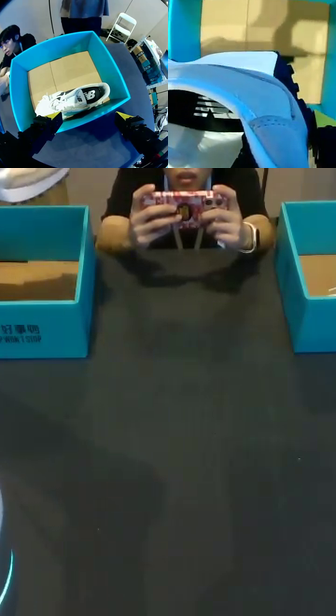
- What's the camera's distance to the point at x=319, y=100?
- 400 millimetres.
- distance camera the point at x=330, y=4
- 302 millimetres.
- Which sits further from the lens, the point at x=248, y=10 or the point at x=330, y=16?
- The point at x=248, y=10.
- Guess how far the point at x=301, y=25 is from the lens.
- 342 millimetres.
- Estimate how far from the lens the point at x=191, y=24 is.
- 364 millimetres.
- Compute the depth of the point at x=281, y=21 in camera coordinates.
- 352 millimetres.
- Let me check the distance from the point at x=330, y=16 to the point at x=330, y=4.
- 34 millimetres.
